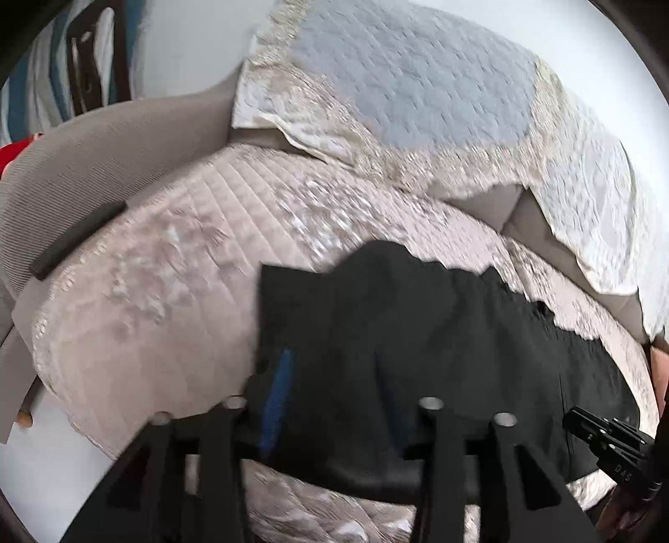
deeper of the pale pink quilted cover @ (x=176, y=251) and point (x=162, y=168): Point (x=162, y=168)
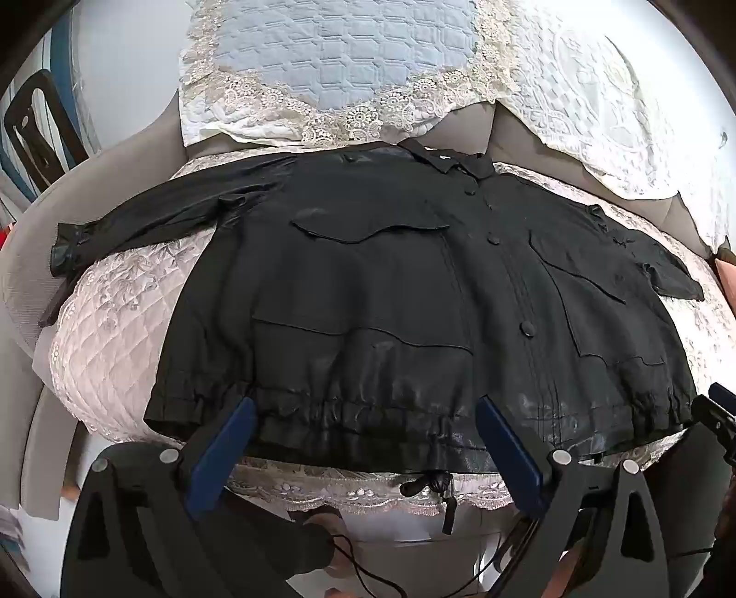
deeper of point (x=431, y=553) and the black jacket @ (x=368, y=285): Point (x=431, y=553)
